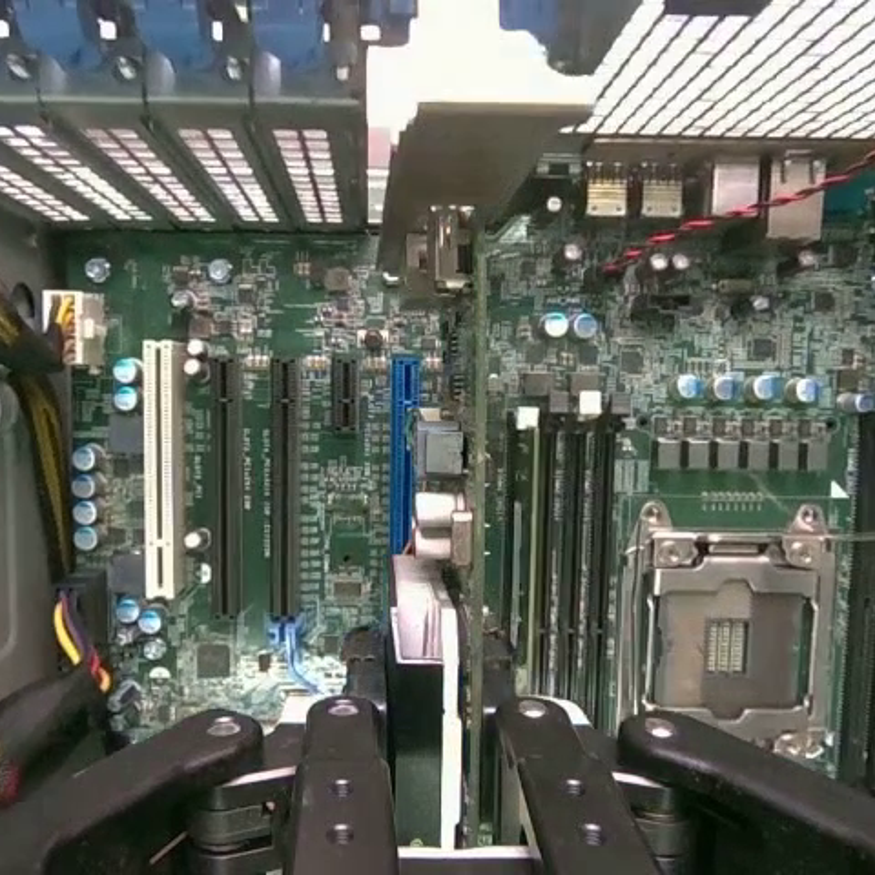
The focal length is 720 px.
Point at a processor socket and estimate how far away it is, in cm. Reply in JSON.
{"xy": [731, 629], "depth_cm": 25.1}
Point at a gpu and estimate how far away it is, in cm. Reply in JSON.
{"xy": [422, 677], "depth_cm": 12.0}
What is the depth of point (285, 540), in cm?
24.7
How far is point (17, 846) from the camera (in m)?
0.076
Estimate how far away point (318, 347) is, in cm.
24.5
